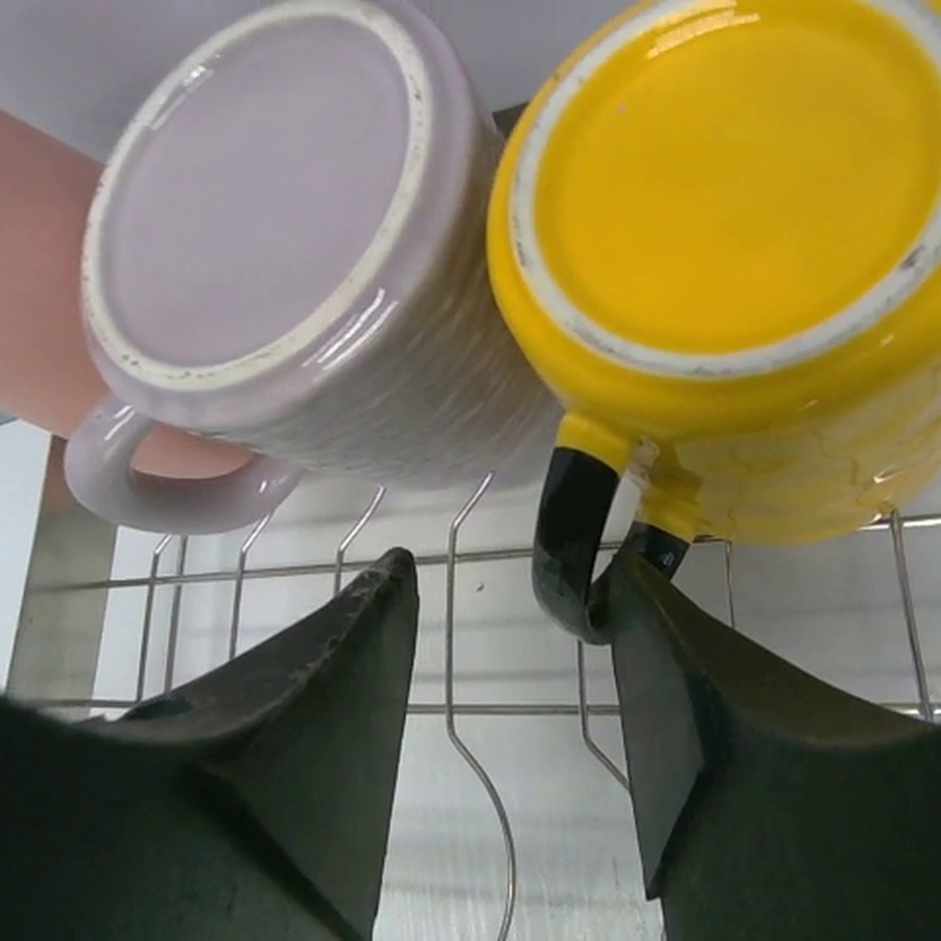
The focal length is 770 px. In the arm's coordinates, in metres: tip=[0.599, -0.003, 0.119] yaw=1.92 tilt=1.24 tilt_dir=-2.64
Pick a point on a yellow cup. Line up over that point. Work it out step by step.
Yellow cup: at (763, 200)
Going straight down, the gripper lands at: (645, 625)
Error right in the picture ~ 0.056 m
Error up in the picture ~ 0.043 m
Picture right, in the arm's axes = (cos(yaw), sin(yaw)) = (cos(1.92), sin(1.92)) = (-0.342, 0.940)
Picture up, in the arm's axes = (-sin(yaw), cos(yaw)) = (-0.940, -0.342)
Move = error right * picture right + error up * picture up = 0.056 * (-0.342, 0.940) + 0.043 * (-0.940, -0.342) = (-0.060, 0.038) m
Target = tip + move = (0.599, -0.003) + (-0.060, 0.038) = (0.539, 0.035) m
Distance to move = sqrt((-0.060)**2 + 0.038**2) = 0.071 m
Already lined up (within 0.02 m)? 0.071 >= 0.02, so no
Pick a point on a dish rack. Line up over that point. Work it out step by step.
Dish rack: at (553, 867)
Going straight down, the gripper lands at: (645, 625)
Error right in the picture ~ -0.032 m
Error up in the picture ~ -0.069 m
Picture right, in the arm's axes = (cos(yaw), sin(yaw)) = (cos(1.92), sin(1.92)) = (-0.342, 0.940)
Picture up, in the arm's axes = (-sin(yaw), cos(yaw)) = (-0.940, -0.342)
Move = error right * picture right + error up * picture up = -0.032 * (-0.342, 0.940) + (-0.069) * (-0.940, -0.342) = (0.076, -0.006) m
Target = tip + move = (0.599, -0.003) + (0.076, -0.006) = (0.675, -0.009) m
Distance to move = sqrt(0.076**2 + (-0.006)**2) = 0.076 m
Already lined up (within 0.02 m)? 0.076 >= 0.02, so no
